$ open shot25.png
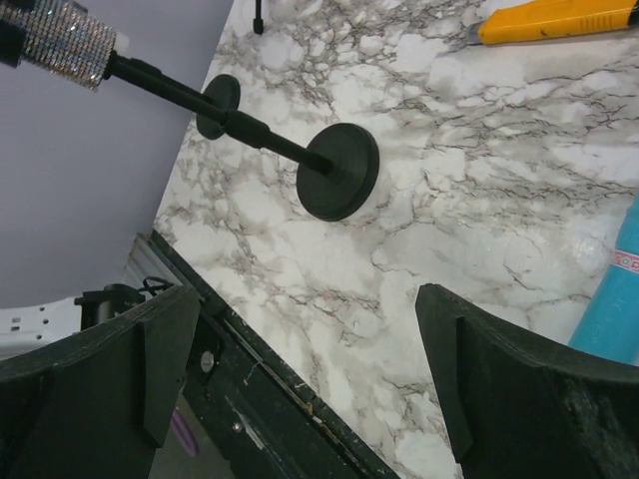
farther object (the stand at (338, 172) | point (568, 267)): stand at (338, 172)
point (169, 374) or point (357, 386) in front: point (169, 374)
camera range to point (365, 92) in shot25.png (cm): 43.4
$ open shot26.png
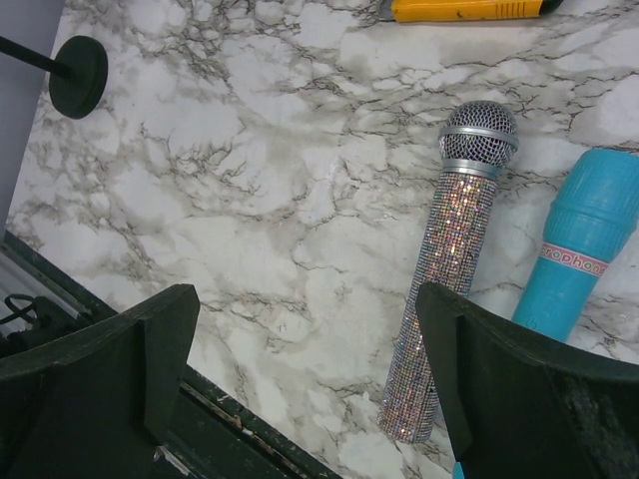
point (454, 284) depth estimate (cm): 25.2
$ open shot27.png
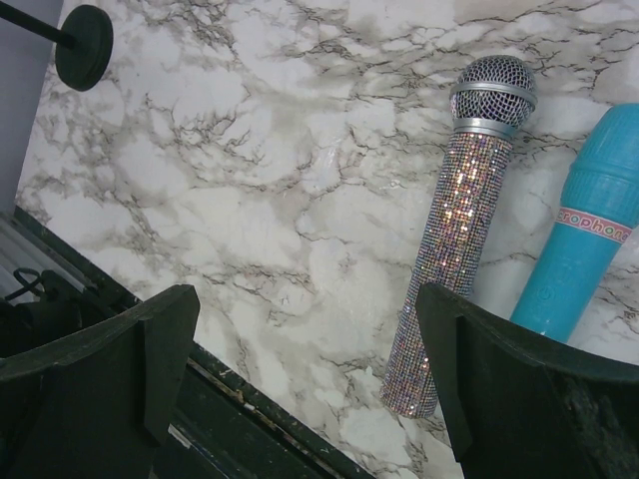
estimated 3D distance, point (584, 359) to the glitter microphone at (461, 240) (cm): 16.8
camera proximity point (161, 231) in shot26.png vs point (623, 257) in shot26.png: point (623, 257) in shot26.png
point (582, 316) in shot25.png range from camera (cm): 24.1
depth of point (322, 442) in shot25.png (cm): 38.6
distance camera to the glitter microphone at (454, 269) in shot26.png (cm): 25.2
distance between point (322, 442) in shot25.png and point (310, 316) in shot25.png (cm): 12.7
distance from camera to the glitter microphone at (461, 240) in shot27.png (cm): 23.7
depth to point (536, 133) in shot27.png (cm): 25.6
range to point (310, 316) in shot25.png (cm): 42.9
